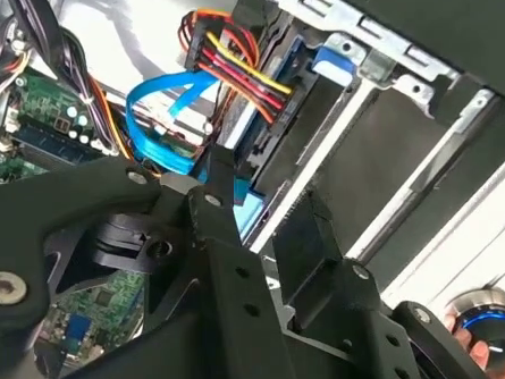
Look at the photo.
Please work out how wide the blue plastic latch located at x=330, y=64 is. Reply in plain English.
The estimated width of the blue plastic latch located at x=330, y=64 is 1.1 cm.
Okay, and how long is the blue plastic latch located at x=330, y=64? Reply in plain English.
The longest side of the blue plastic latch located at x=330, y=64 is approximately 1.7 cm.
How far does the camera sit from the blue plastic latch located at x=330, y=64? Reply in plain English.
The distance from the camera to the blue plastic latch located at x=330, y=64 is 18.1 cm.
